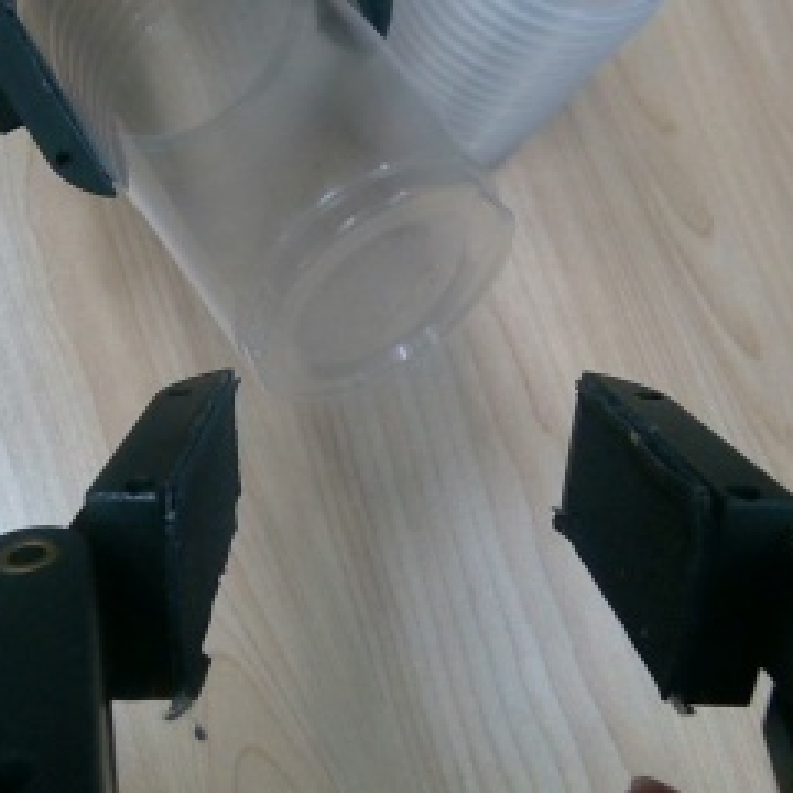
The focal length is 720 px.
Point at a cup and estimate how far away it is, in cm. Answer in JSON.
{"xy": [332, 223], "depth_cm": 9.9}
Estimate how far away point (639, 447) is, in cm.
8.3
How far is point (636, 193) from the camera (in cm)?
27.0
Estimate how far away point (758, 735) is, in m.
0.250
